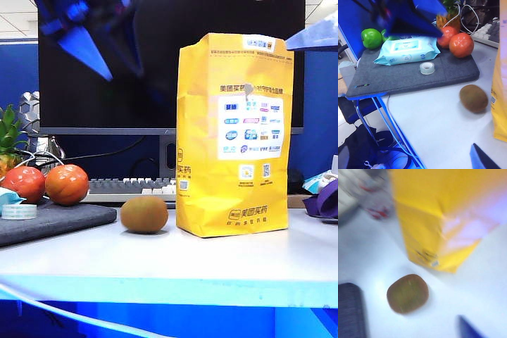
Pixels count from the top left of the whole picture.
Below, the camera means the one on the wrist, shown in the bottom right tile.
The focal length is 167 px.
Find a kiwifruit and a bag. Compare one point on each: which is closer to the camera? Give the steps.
Kiwifruit: pixel (407, 294), depth ~ 27.4 cm
Bag: pixel (447, 209), depth ~ 13.1 cm
Depths: 13.1 < 27.4
Closer: bag
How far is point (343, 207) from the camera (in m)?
0.38
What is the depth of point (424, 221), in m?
0.16
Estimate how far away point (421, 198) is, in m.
0.13
